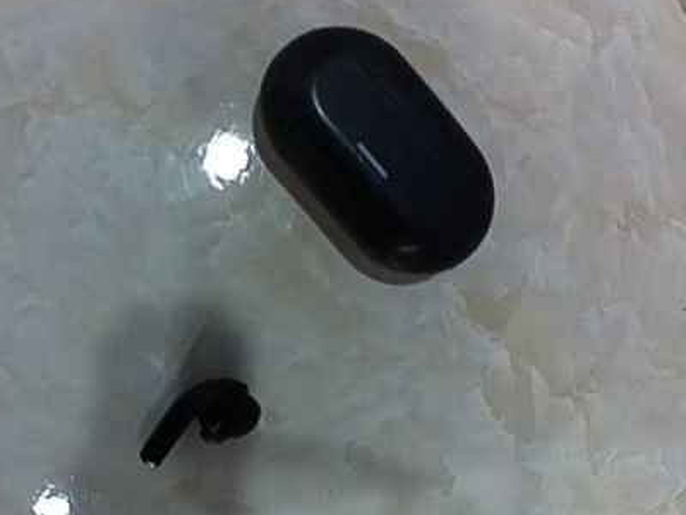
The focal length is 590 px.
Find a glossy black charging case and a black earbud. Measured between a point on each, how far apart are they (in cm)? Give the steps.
Glossy black charging case: at (352, 119), depth ≈ 12.3 cm
Black earbud: at (223, 405), depth ≈ 14.3 cm
Gap across the image ≈ 7.2 cm
Depth gap = 14.3 − 12.3 = 2.0 cm
Distance = √(gap across the image² + depth gap²) = √(7.2² + 2.0²) = 7.5 cm
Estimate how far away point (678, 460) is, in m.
0.174
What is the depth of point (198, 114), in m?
0.140
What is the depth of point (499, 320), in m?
0.157
